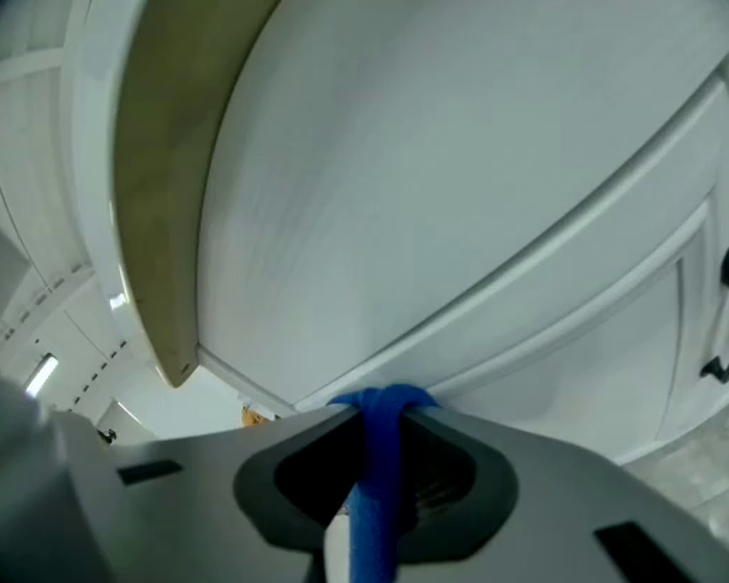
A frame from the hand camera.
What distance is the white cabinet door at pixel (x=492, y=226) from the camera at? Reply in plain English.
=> The photo places the white cabinet door at pixel (x=492, y=226) at a depth of 5.4 cm.
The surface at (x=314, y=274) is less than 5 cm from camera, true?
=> no
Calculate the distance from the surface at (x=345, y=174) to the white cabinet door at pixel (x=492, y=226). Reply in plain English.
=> The surface at (x=345, y=174) and the white cabinet door at pixel (x=492, y=226) sit about 4.5 cm from each other.
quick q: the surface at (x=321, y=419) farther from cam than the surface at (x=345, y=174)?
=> yes
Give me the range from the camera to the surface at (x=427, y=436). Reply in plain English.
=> Along the camera's viewing axis, the surface at (x=427, y=436) is 7.3 cm out.
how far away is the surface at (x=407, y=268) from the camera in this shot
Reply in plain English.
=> From the lens, the surface at (x=407, y=268) is about 7.0 cm away.
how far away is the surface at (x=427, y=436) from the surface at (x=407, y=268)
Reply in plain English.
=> The direct distance between the surface at (x=407, y=268) and the surface at (x=427, y=436) works out to 6.8 cm.
